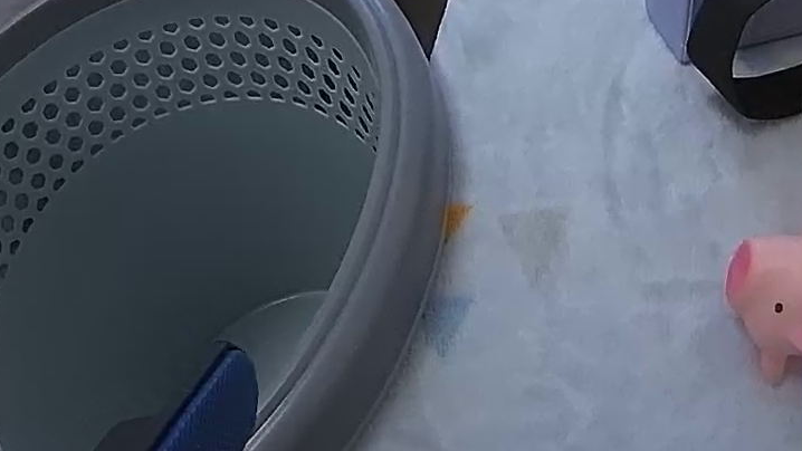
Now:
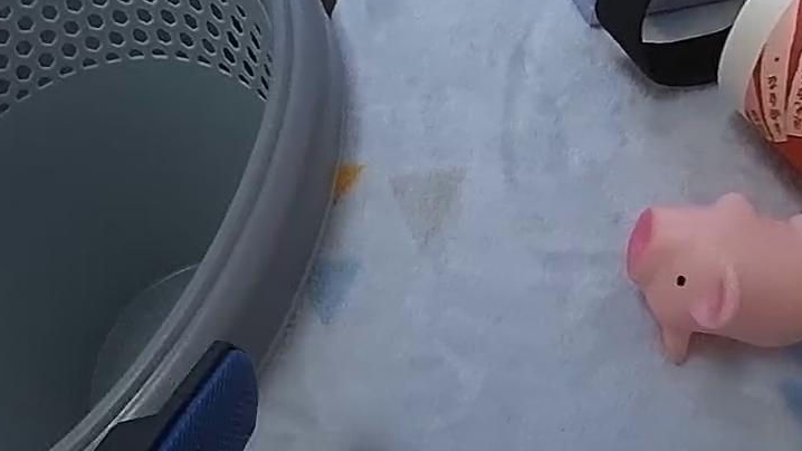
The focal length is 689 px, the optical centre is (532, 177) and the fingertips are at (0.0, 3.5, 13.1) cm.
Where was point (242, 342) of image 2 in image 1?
[365, 375]
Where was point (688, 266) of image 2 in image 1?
[784, 294]
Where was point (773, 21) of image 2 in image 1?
out of view
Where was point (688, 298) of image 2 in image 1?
[785, 324]
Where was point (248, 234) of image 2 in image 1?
[367, 272]
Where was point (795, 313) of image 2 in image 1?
out of view
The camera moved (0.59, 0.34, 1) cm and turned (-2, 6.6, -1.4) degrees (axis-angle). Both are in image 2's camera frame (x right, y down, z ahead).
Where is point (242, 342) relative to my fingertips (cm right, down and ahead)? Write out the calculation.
Same point in image 1: (365, 375)
Lens distortion: too large to triangulate
Depth ≈ 14.1 cm
Right of the camera ≈ -6.5 cm
Down from the camera ≈ 3.7 cm
Offset = (right, down, depth) - fingertips = (-6.5, 3.7, 14.1) - (0.0, 3.5, 13.1) = (-6.5, 0.2, 1.0) cm
Between the fingers? no
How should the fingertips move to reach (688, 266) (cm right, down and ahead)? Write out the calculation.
Same point in image 1: (784, 294)
Lens distortion: too large to triangulate
Depth ≈ 14.0 cm
Right of the camera = (x - centre x) · depth / focal length = (688 - 532) · 14.0 / 689 = 3.2 cm
Down from the camera = (y - centre y) · depth / focal length = (266 - 177) · 14.0 / 689 = 1.8 cm
Offset = (right, down, depth) - fingertips = (3.2, 1.8, 14.0) - (0.0, 3.5, 13.1) = (3.2, -1.7, 0.9) cm
Between the fingers? maybe
